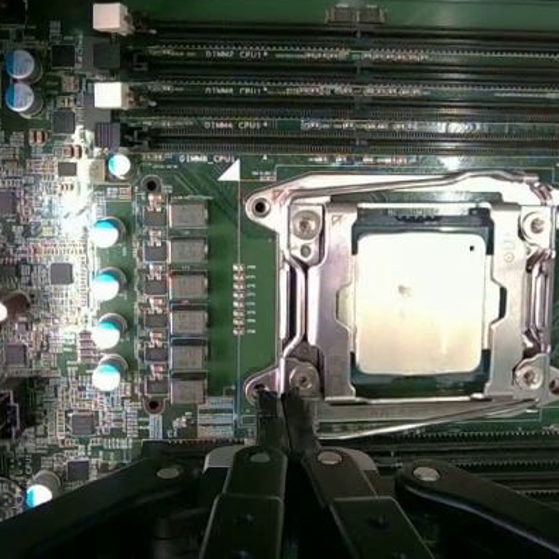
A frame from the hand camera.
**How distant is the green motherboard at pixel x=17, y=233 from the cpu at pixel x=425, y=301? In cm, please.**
About 12.3cm.

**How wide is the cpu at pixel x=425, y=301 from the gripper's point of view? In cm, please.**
About 4.0cm.

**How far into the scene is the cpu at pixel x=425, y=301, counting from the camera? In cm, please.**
About 16.6cm.

